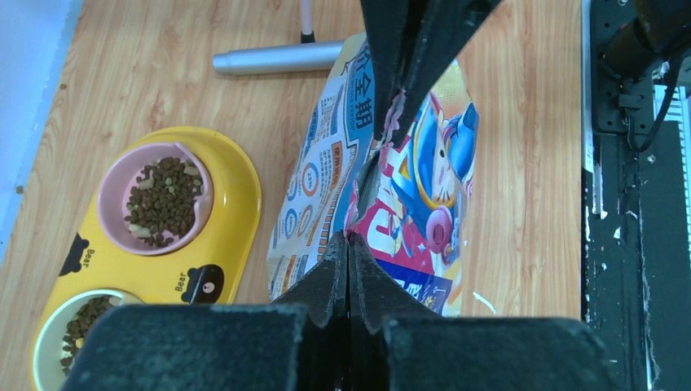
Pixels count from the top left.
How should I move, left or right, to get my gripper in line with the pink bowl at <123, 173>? Looks like left.
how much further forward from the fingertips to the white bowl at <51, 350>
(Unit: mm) Looks like 28 mm.
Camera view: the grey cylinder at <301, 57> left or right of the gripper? The grey cylinder at <301, 57>? left.
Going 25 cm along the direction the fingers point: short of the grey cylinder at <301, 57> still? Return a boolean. true
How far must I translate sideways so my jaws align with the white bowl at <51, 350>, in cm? 32.4 cm left or so.
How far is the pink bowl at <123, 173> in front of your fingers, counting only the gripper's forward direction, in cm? Approx. 19.9 cm.
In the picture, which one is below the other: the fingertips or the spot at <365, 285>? The spot at <365, 285> appears below the fingertips in the picture.
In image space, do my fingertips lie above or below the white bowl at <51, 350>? The fingertips appear above the white bowl at <51, 350> in the picture.
